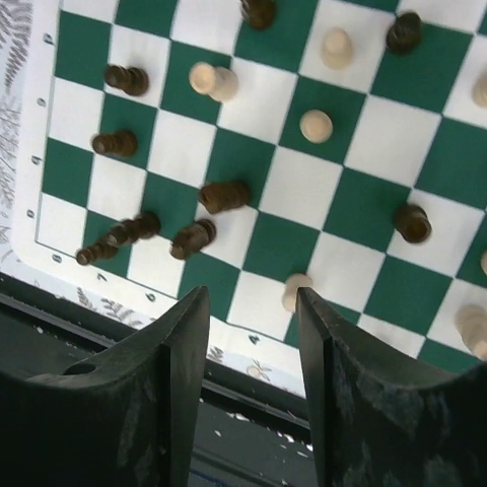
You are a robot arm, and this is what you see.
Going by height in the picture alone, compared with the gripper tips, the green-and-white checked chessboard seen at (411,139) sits higher.
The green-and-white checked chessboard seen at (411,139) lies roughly 11.9 centimeters from the fingertips.
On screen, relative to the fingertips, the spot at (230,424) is lower.
